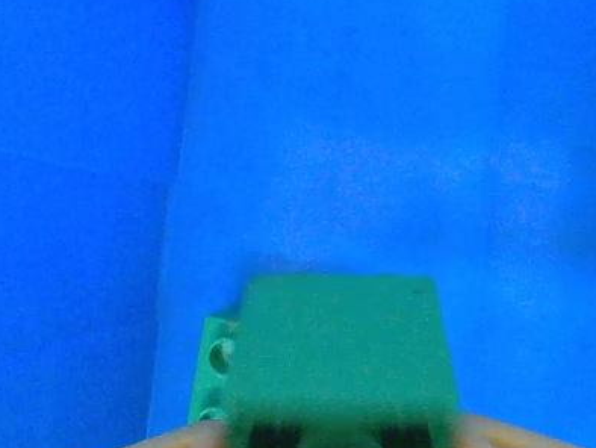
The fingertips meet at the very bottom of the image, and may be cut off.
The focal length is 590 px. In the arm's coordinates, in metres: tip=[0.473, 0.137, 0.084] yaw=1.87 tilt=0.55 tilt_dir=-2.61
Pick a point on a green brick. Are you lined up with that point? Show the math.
Green brick: pixel (342, 401)
Spot straight below the gripper: (340, 445)
Error right in the picture ≈ 0.003 m
Error up in the picture ≈ 0.010 m
Picture right, in the arm's axes = (cos(yaw), sin(yaw)) = (cos(1.87), sin(1.87)) = (-0.295, 0.956)
Picture up, in the arm's axes = (-sin(yaw), cos(yaw)) = (-0.956, -0.295)
Move = error right · picture right + error up · picture up = 0.003 · (-0.295, 0.956) + 0.010 · (-0.956, -0.295) = (-0.010, 0.000) m
Goal = tip + move = (0.473, 0.137) + (-0.010, 0.000) = (0.463, 0.137) m
Length of the move = √((-0.010)² + 0.000²) = 0.010 m
Lined up (within 0.02 m)? 0.010 < 0.02, so yes
